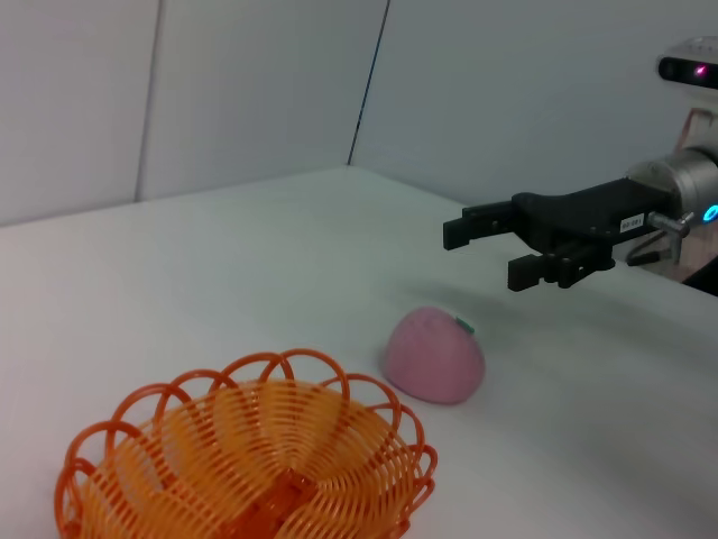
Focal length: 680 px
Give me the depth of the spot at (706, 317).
It's 66.3 centimeters away.
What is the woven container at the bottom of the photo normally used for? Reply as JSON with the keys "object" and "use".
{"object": "woven basket", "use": "holding or serving items such as fruit or bread"}
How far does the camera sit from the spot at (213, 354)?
Somewhere near 40.0 centimeters.
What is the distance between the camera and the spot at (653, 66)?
70.5 centimeters, roughly.
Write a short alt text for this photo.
A robot gripper reaches over a white table with a pink toy fruit and an orange woven basket.
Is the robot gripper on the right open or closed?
Open
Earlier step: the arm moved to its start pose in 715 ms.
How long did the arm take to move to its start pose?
The arm took 715 ms to move to its start pose.
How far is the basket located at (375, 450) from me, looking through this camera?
31.4 centimeters or so.
